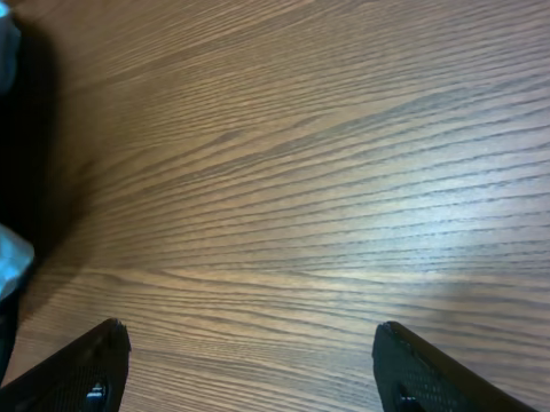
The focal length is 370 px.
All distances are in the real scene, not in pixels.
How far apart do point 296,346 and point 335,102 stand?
0.610 ft

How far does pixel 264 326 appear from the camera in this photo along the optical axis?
290mm

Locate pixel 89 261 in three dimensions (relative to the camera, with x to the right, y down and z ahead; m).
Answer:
(-0.195, 0.059, 0.379)

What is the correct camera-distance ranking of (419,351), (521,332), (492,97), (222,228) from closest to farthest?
(419,351)
(521,332)
(492,97)
(222,228)

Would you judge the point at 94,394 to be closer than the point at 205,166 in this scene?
Yes

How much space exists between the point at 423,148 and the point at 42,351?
1.418ft

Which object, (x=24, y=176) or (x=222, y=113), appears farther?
(x=24, y=176)

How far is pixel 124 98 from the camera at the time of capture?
385mm

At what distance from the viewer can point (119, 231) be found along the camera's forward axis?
14.39 inches

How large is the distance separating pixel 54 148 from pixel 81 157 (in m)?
0.055

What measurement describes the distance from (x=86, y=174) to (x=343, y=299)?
305 millimetres

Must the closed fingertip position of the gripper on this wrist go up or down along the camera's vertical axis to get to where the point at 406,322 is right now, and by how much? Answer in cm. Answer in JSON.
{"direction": "down", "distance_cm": 4.2}

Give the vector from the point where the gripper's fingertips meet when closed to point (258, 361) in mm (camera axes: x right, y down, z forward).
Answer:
(-7, 86, 193)

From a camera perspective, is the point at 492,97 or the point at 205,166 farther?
the point at 205,166

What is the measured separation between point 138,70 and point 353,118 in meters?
0.240

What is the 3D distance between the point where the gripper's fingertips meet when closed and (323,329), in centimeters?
18.8

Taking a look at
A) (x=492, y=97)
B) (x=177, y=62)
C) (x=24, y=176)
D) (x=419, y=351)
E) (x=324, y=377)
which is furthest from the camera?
(x=24, y=176)

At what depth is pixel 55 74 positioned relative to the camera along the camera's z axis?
0.444 m

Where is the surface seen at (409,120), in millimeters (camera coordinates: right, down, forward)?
(92, -59, 263)

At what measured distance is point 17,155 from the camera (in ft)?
1.503

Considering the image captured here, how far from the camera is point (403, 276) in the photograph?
0.252 m

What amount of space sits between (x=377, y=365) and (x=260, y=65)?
0.909ft

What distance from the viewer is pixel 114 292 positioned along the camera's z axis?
0.360 meters

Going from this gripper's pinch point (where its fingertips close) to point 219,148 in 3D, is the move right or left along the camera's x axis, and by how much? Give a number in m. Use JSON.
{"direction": "left", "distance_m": 0.043}

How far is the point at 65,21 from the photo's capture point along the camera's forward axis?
448 millimetres

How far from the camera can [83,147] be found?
405 mm

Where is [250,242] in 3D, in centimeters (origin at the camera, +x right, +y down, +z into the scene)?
(-2.1, 2.9, 30.3)
